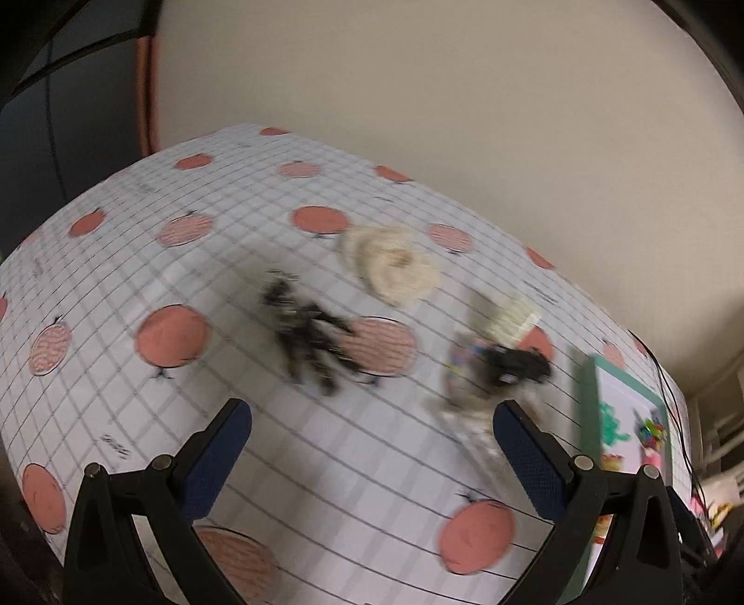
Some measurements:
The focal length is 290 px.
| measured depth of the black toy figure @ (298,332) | 7.9 in |
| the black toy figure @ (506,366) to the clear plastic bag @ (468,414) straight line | 2.0 in |
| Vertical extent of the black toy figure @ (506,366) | 1.4 in |
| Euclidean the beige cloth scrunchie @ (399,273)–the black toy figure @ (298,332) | 4.4 in |
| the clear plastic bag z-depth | 8.7 in |
